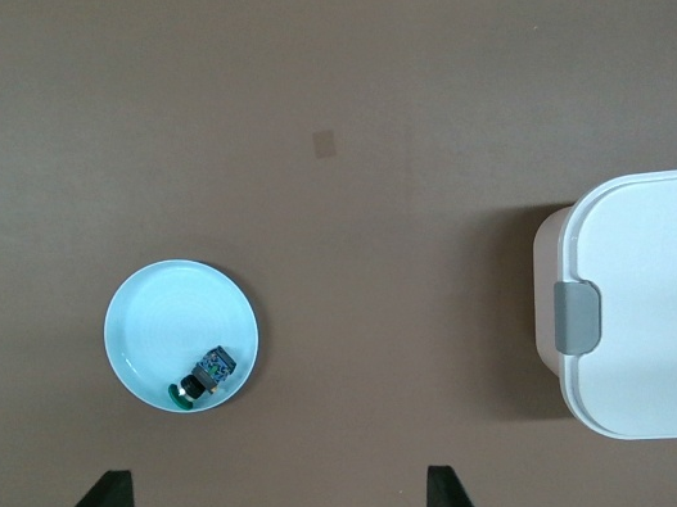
Width across the light blue plate at pixel x=177, y=309, please.
0.185 meters
Estimate depth: the light blue plate at pixel x=177, y=309.
0.601 meters
